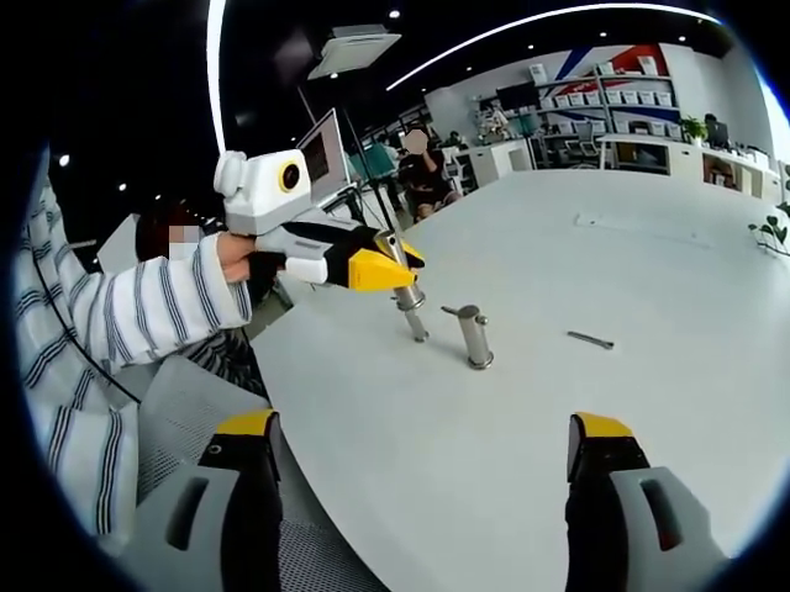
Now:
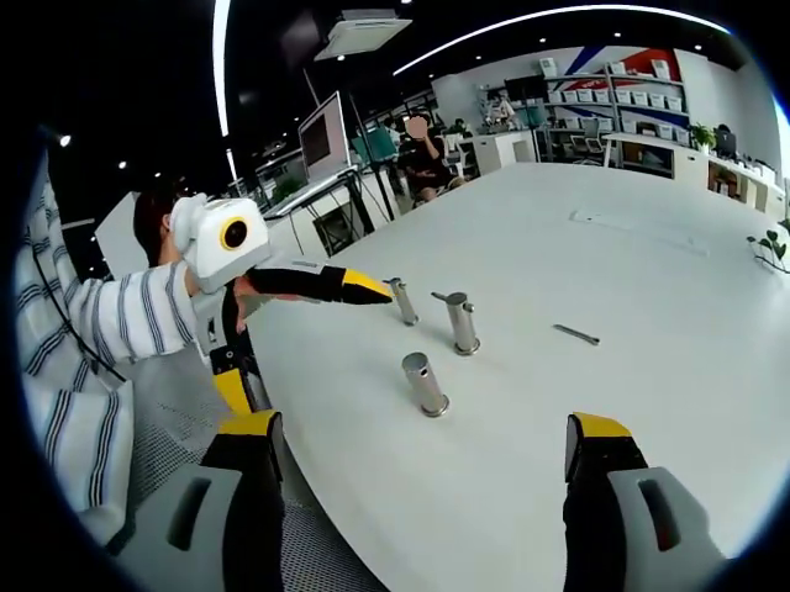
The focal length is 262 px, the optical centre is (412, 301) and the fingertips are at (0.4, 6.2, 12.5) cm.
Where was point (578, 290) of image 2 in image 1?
[586, 294]
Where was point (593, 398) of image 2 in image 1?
[608, 402]
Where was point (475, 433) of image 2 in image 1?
[490, 444]
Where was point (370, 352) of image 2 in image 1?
[381, 366]
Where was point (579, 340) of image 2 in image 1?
[592, 345]
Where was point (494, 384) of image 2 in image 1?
[508, 394]
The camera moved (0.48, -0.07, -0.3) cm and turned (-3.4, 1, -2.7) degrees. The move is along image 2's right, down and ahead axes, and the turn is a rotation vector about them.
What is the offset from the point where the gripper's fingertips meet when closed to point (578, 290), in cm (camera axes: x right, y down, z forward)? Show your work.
Same point in image 1: (586, 294)
Lens distortion: too large to triangulate
Depth ≈ 27.3 cm
Right of the camera ≈ 20.2 cm
Down from the camera ≈ -1.4 cm
Offset = (right, down, depth) - fingertips = (20.2, -1.4, 27.3) - (0.4, 6.2, 12.5) = (19.8, -7.6, 14.8) cm
If I closed now, would that point be between the fingertips? no
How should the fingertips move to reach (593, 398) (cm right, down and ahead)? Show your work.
Same point in image 1: (608, 402)
Lens distortion: too large to triangulate
Depth ≈ 16.8 cm
Right of the camera ≈ 14.9 cm
Down from the camera ≈ 8.0 cm
Offset = (right, down, depth) - fingertips = (14.9, 8.0, 16.8) - (0.4, 6.2, 12.5) = (14.5, 1.8, 4.3) cm
If I closed now, would that point be between the fingertips? no
